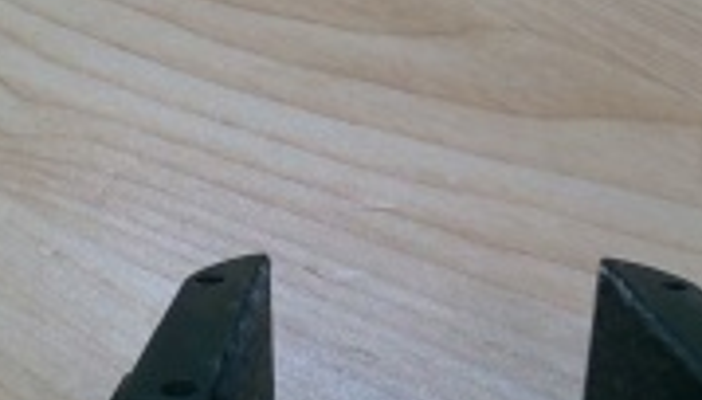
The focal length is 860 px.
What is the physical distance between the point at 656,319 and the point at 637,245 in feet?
0.20

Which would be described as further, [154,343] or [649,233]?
[649,233]

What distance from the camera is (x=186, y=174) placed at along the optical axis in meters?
0.15

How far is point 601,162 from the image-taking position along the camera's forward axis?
0.15m

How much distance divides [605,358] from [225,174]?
77mm

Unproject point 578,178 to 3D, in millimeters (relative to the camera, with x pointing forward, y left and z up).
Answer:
(151, -40, 3)

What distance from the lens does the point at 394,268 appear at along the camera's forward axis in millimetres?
136

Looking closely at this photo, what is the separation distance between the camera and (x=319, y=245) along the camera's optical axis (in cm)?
13.8

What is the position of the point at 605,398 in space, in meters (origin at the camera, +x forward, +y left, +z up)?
(0.092, -0.028, -0.022)

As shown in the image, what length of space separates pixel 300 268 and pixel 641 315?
0.06m

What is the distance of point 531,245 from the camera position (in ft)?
0.46

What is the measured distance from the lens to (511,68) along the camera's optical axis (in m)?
0.17

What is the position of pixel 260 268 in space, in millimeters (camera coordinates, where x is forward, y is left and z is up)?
(96, 10, -8)

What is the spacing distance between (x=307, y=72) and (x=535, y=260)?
0.06 m

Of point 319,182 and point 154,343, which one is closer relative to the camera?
point 154,343

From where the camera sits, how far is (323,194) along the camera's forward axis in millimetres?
145

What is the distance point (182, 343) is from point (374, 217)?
2.65 inches

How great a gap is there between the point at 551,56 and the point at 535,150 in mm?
26

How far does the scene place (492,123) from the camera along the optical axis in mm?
158

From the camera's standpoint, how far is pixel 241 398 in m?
0.08
